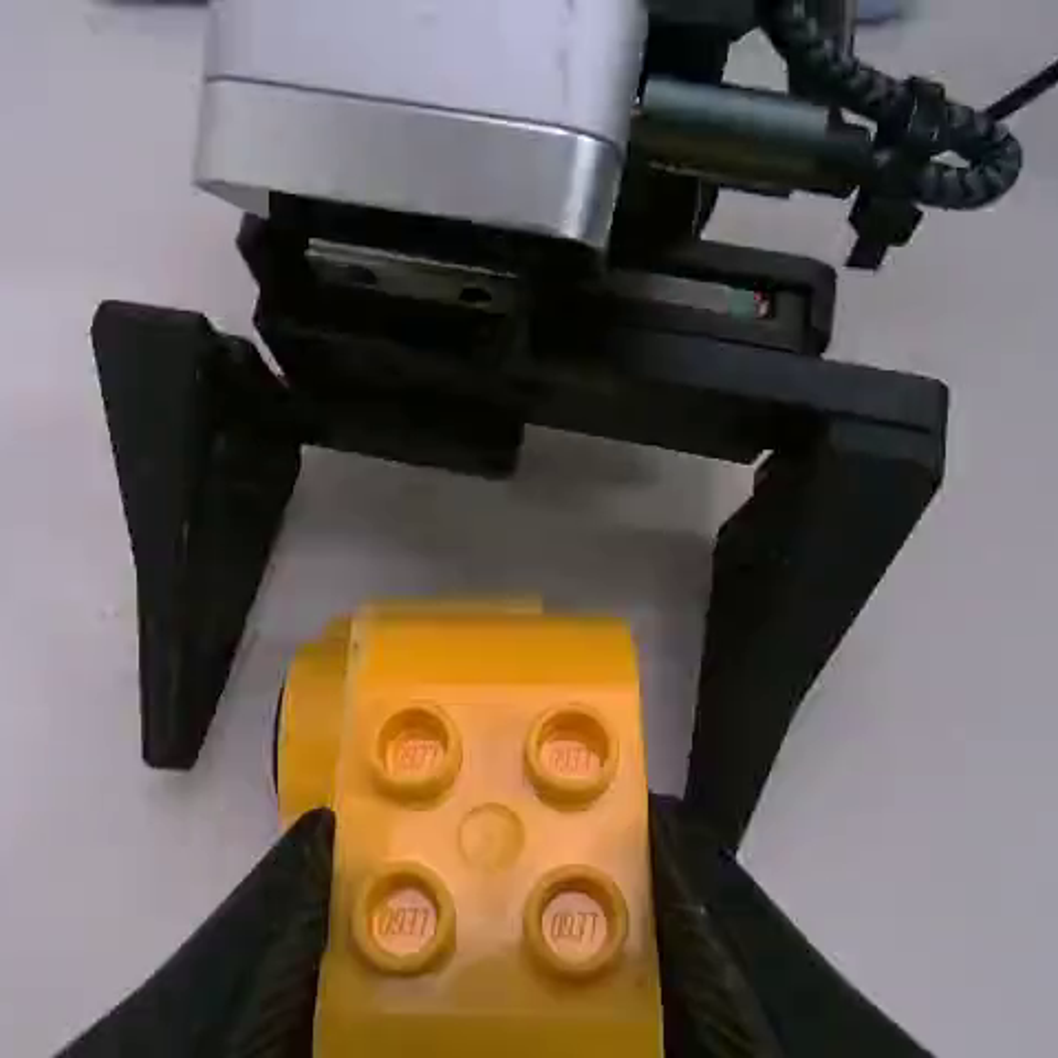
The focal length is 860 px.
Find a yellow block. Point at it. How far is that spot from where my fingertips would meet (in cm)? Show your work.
Where the fingertips would meet: pixel (495, 849), depth: about 9.5 cm
Yellow block: pixel (488, 794), depth: about 8.7 cm
Forward = object depth - fingertip depth = 8.7 - 9.5 = -0.8 cm
Right of the fingertips: about -0.1 cm
Down from the fingertips: about -0.9 cm
Distance = sqrt(forward^2 + right^2 + down^2) = sqrt((-0.8)^2 + (-0.1)^2 + (-0.9)^2) = 1.2 cm
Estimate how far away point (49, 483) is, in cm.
21.2
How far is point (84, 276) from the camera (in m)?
0.261
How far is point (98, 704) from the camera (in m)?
0.177
